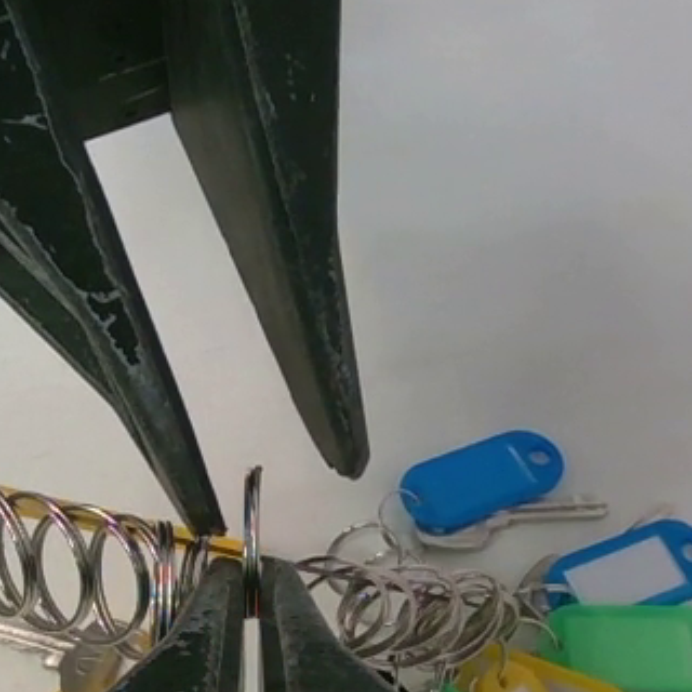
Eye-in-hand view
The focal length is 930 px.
Which appears later when sweeping across the photo from left to right, the blue tag seen at (500, 472) or the green tag seen at (658, 649)? -> the green tag
If a banner gradually covered the image from the top down, which of the green tag seen at (658, 649) or the blue tag seen at (500, 472) would be hidden first? -> the blue tag
Asked which side of the blue tag seen at (500, 472) the green tag seen at (658, 649) is on, which answer would be a lie, right or left? -> left
